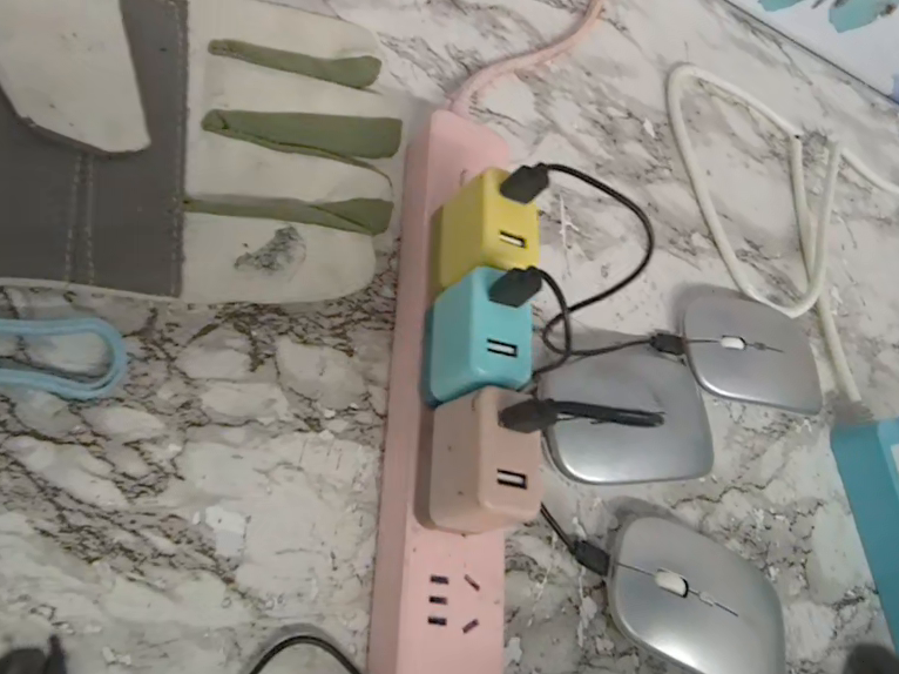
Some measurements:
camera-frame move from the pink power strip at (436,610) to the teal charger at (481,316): 0.6 in to the right, 3.8 in up and 0.0 in forward
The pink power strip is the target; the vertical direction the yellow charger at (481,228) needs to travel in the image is down.
